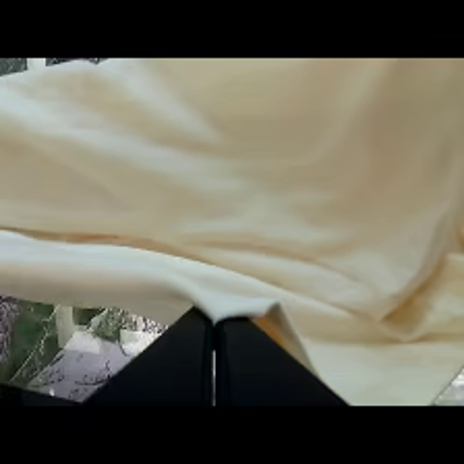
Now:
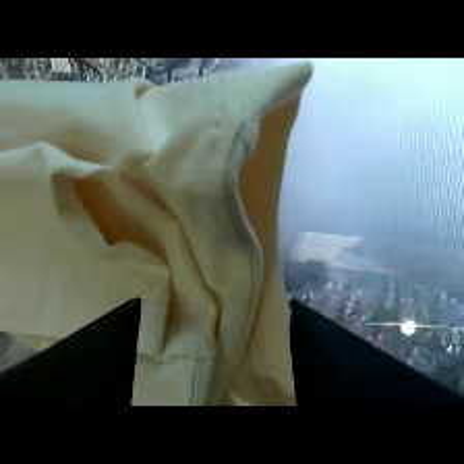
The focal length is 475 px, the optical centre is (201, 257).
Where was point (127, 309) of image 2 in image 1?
on the gripper
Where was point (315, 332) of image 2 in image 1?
on the gripper
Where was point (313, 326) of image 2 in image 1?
on the gripper
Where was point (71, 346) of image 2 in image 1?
on the gripper
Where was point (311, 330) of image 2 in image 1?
on the gripper
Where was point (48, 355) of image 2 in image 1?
on the gripper
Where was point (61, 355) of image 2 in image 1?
on the gripper
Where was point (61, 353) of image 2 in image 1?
on the gripper
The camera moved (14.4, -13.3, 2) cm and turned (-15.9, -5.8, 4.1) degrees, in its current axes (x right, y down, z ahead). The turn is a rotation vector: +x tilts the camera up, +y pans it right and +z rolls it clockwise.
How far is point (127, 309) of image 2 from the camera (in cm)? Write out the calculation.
Same point in image 1: it moves with the camera, so can't triangulate
Depth by eye ~ 15.3 cm
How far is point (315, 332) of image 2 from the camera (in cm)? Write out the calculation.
Same point in image 1: it moves with the camera, so can't triangulate
Depth by eye ~ 13.6 cm
